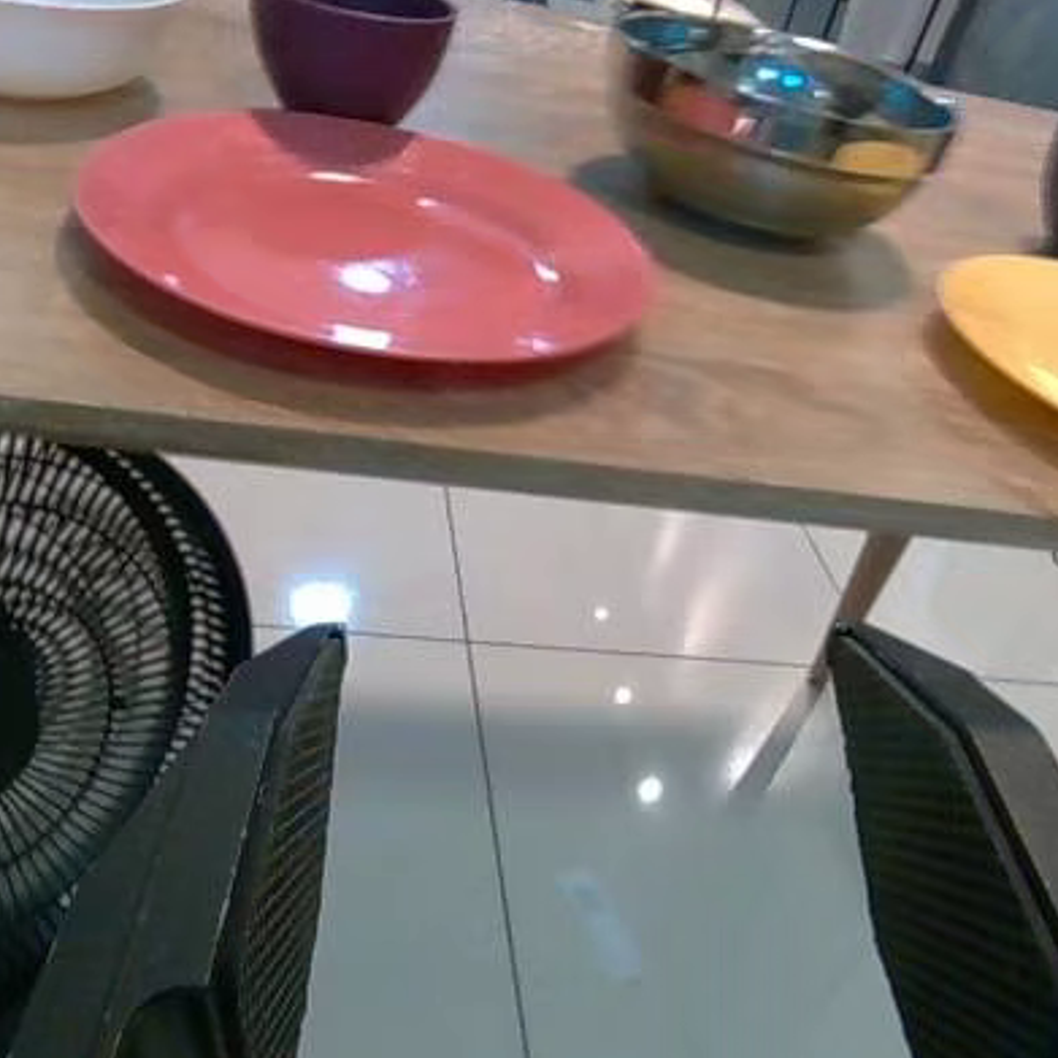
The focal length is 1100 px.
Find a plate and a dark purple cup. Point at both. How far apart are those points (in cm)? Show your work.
Plate: at (320, 231), depth ≈ 44.2 cm
Dark purple cup: at (326, 31), depth ≈ 48.4 cm
Gap in the image plane ≈ 10.0 cm
Depth gap = 48.4 - 44.2 = 4.2 cm
Total distance = √(gap in the image plane² + depth gap²) = √(10.0² + 4.2²) = 10.8 cm
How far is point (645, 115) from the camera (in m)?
0.528
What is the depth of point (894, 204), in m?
0.522
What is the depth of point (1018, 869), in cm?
7.2
